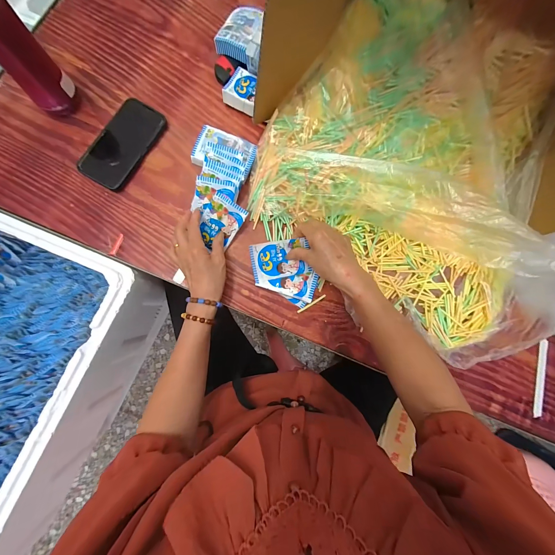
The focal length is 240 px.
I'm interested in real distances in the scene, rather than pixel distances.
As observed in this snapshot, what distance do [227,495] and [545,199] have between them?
62.3cm

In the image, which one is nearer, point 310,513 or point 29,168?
point 310,513

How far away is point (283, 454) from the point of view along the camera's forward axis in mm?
253

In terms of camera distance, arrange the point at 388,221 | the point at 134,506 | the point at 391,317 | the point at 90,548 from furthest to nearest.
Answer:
the point at 388,221
the point at 391,317
the point at 134,506
the point at 90,548

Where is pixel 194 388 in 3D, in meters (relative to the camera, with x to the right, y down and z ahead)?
(-0.121, 0.162, 0.356)

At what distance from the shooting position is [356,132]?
0.398 meters

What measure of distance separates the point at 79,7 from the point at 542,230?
3.125 feet

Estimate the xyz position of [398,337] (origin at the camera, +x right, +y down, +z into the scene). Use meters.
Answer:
(0.164, 0.081, 0.331)

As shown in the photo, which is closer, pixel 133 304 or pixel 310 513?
pixel 310 513

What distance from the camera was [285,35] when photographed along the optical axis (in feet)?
1.080

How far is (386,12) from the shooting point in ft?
1.234

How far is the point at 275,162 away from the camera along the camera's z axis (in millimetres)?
427

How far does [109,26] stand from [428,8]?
56.8 centimetres

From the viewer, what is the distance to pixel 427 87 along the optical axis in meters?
0.396

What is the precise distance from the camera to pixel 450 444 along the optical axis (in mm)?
253

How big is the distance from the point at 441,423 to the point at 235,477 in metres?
0.238

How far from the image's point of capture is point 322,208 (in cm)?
43.1

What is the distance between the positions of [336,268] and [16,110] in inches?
24.40

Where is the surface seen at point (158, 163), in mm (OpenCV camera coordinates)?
(-219, -210, 448)

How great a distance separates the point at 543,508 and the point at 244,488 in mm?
251

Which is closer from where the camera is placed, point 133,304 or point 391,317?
point 391,317

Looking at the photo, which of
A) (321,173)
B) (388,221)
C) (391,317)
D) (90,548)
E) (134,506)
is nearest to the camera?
(90,548)

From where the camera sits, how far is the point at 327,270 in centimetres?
36.6
